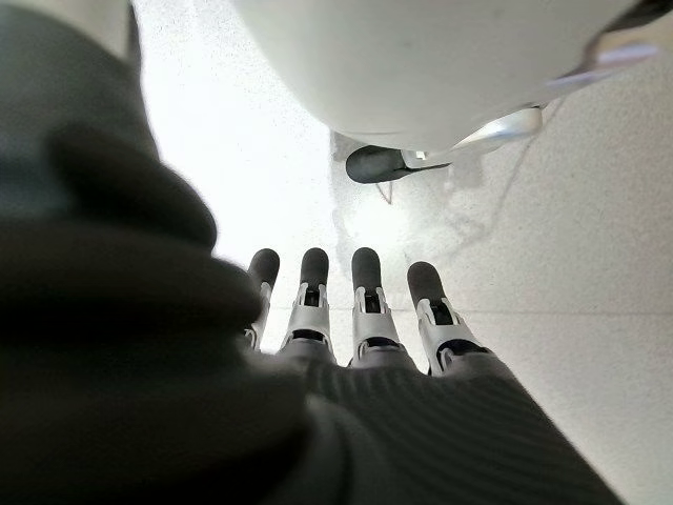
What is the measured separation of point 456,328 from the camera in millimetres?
92

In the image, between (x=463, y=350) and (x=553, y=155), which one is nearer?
(x=463, y=350)

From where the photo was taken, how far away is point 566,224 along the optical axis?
0.469 meters

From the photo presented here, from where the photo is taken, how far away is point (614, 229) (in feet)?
1.489

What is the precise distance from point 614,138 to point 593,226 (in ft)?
0.413

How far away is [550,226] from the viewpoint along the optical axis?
475 mm

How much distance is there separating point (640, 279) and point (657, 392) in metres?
0.199

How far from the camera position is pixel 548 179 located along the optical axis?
0.451 metres

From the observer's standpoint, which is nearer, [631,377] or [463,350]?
[463,350]

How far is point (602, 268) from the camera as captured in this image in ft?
1.559

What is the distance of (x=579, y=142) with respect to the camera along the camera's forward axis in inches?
16.69

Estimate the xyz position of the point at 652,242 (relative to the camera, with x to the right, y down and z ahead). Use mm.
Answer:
(496, -20, 439)

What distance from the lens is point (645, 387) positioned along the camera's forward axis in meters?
0.493

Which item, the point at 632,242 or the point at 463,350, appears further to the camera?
the point at 632,242

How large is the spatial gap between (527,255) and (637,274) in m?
0.155

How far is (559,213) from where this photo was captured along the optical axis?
46.5 centimetres

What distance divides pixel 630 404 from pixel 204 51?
0.926 m

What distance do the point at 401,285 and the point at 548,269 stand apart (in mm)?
229

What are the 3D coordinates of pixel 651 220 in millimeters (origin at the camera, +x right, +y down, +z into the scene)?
(485, -51, 431)

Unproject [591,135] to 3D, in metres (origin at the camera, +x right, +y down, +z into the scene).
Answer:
(0.381, -0.164, 0.416)

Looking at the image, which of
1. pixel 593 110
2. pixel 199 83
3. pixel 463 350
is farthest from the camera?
pixel 199 83

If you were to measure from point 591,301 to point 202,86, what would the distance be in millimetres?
734

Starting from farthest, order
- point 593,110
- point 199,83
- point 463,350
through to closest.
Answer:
point 199,83
point 593,110
point 463,350
